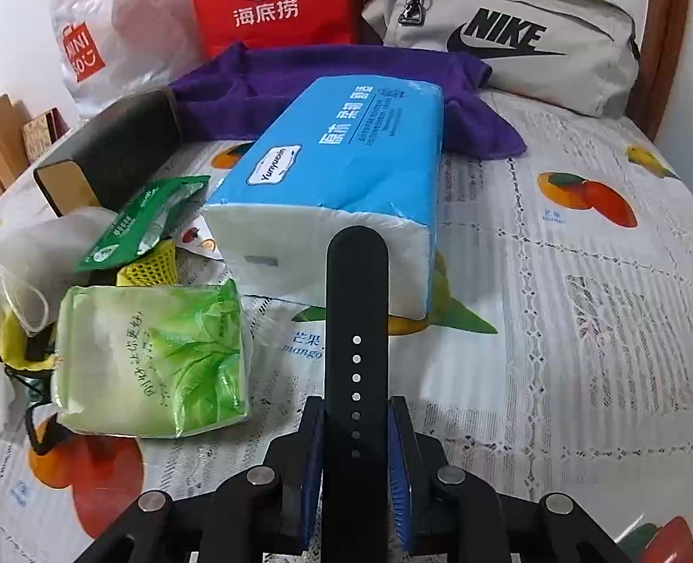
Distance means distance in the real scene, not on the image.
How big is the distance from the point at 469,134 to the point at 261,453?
0.768 ft

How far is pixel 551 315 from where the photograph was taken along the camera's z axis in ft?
0.484

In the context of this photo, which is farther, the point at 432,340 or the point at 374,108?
the point at 374,108

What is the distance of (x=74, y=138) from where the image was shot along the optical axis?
212 millimetres

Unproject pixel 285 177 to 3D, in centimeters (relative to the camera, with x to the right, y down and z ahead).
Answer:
(-2.3, -3.9, 12.9)

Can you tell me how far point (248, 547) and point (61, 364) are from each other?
0.091 metres

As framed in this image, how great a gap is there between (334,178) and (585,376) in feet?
0.433

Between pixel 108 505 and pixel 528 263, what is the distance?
22.9 cm

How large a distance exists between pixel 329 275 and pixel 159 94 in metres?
0.260

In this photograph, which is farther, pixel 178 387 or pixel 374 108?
pixel 374 108

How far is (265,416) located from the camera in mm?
126

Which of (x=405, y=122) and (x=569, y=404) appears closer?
(x=569, y=404)

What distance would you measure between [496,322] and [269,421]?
0.104 m

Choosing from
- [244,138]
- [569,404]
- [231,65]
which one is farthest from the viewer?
[231,65]

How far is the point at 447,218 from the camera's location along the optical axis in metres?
0.195

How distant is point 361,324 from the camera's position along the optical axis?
111 mm

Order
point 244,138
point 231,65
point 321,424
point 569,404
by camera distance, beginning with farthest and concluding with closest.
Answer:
point 231,65 → point 244,138 → point 569,404 → point 321,424

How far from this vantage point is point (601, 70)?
11.49 inches

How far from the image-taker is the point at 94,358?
9.9 centimetres

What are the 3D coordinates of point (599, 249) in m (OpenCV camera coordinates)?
(0.152, -0.023, 0.176)

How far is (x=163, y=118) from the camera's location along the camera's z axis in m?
0.256

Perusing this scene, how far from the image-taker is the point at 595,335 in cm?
13.8

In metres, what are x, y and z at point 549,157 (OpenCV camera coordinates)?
(0.164, -0.106, 0.247)
